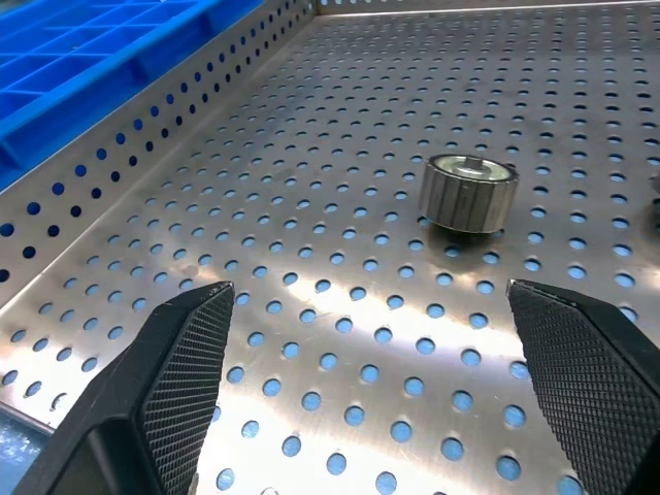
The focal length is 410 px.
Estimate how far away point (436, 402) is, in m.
0.141
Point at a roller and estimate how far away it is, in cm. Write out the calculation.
Pixel: (470, 191)
Edge pixels: (423, 181), (511, 206)
Size in pixels = sqrt((511 - 423)**2 + (206 - 181)**2) = 91 px
True size ~ 3.8 cm
Distance = focal length * true size / size in pixels = 410 * 3.8 / 91 = 17.1 cm
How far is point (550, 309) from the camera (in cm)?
8.5
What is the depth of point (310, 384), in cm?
15.4
